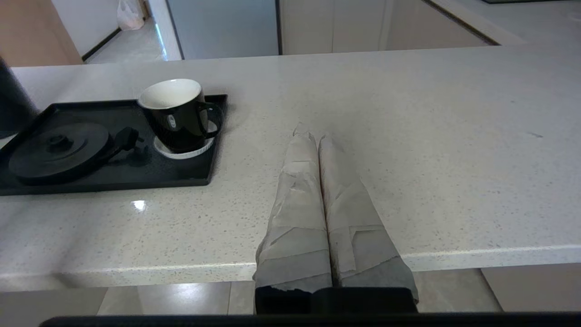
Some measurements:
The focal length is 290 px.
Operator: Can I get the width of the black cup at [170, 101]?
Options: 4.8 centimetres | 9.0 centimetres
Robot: 9.0 centimetres
